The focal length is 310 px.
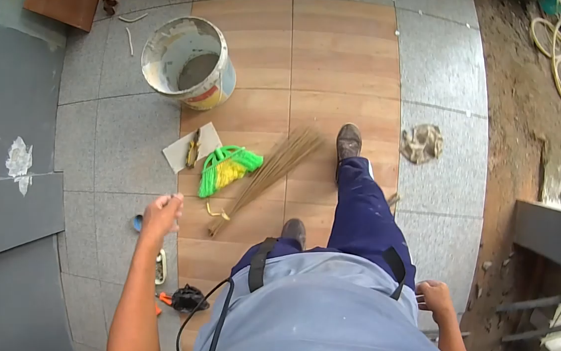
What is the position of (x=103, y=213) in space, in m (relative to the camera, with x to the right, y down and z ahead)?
(-0.900, 0.168, 1.358)

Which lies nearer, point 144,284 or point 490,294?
point 144,284

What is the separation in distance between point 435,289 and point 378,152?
78.0 cm

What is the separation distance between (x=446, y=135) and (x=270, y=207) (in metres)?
0.876

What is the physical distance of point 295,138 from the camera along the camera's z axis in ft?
4.223

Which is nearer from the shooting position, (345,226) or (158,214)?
(158,214)

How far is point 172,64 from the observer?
1202 mm

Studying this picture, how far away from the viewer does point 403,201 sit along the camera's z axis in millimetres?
1269

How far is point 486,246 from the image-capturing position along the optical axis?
1.228 meters

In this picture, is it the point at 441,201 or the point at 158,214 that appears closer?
the point at 158,214

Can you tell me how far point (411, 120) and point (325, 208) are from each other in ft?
1.815

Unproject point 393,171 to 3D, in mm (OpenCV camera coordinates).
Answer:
(493, -29, 1272)

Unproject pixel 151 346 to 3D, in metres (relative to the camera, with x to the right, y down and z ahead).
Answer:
(-0.195, 0.254, 0.377)

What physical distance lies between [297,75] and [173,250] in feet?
3.215

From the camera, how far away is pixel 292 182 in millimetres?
1308

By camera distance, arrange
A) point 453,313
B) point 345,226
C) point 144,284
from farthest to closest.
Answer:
point 345,226 > point 453,313 > point 144,284

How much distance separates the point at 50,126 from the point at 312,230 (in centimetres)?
150.1

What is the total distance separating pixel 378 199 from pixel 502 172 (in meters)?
0.994

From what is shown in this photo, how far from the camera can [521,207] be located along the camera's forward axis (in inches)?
48.56

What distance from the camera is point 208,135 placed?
1.323 m

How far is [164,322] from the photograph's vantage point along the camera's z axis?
4.453ft

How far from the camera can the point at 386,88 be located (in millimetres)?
1271

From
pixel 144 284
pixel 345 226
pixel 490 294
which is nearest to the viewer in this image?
pixel 144 284
